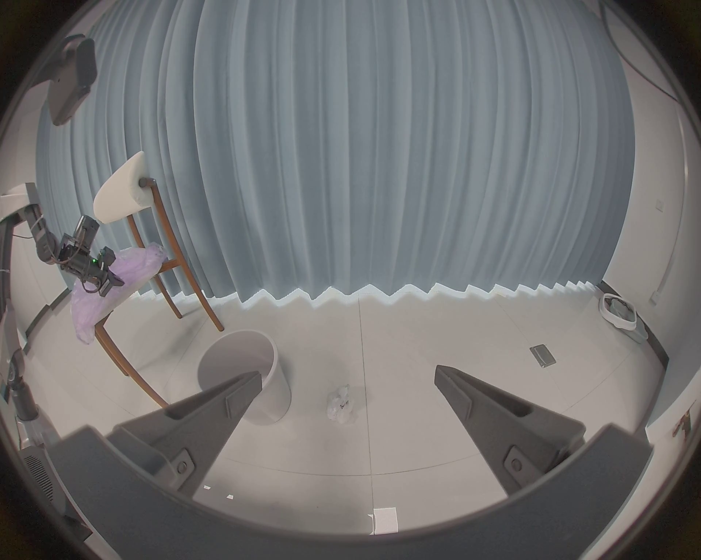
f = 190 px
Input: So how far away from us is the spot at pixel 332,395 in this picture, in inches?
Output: Depth: 21.1 inches.
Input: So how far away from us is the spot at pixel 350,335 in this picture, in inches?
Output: Depth: 30.6 inches.
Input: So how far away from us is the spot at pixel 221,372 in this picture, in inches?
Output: Depth: 18.2 inches.
